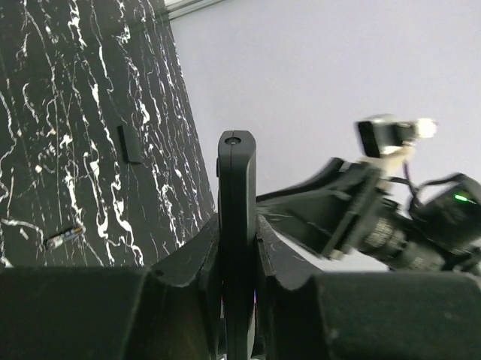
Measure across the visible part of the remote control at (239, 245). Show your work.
Real size ≈ 1.2 cm
Opposite edges: (219, 245), (254, 245)
Size in the image = 254 - 219 = 35 px
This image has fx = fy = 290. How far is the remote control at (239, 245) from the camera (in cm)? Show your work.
Depth = focal length × real size / size in the image = 290 × 1.2 / 35 = 9.9 cm
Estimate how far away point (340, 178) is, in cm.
28.6
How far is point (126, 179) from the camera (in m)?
0.418
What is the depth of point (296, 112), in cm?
78.7
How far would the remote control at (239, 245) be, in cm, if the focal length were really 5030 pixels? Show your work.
Depth = focal length × real size / size in the image = 5030 × 1.2 / 35 = 172.5 cm
